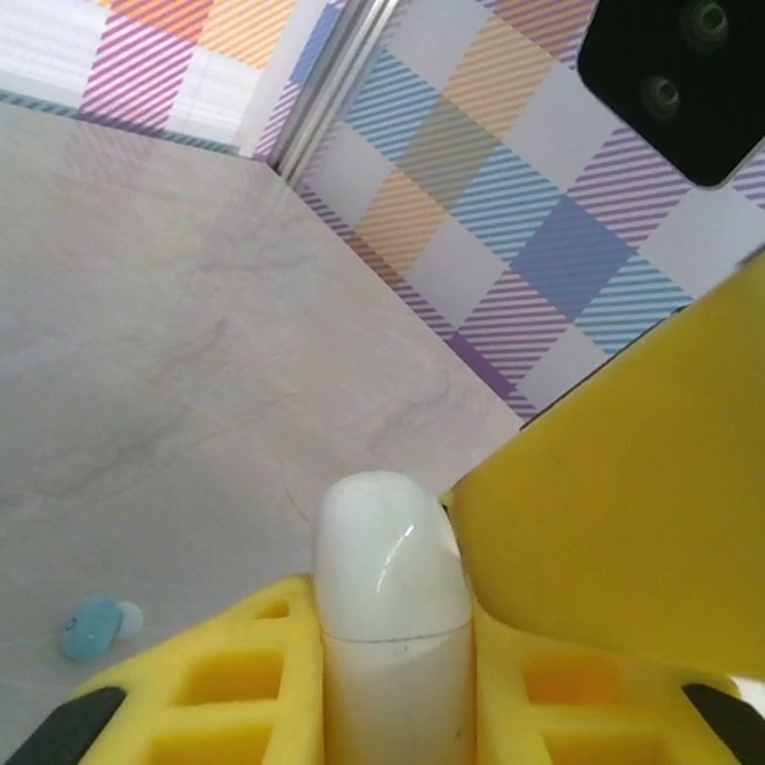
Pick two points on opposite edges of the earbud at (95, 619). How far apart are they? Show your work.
Actual span ≈ 1.7 cm
Edge pixels: (83, 600), (110, 644)
Span in the image = √((110 - 83)² + (644 - 600)²) = 52 px
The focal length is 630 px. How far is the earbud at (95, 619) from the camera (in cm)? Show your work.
Distance from the camera = focal length · actual span / span in the image = 630 · 1.7 / 52 = 20.6 cm
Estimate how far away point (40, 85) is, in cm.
50.0
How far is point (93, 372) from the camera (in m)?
0.305
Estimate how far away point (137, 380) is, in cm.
31.9
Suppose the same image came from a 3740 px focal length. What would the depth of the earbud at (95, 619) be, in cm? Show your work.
Distance from the camera = focal length · actual span / span in the image = 3740 · 1.7 / 52 = 122.3 cm
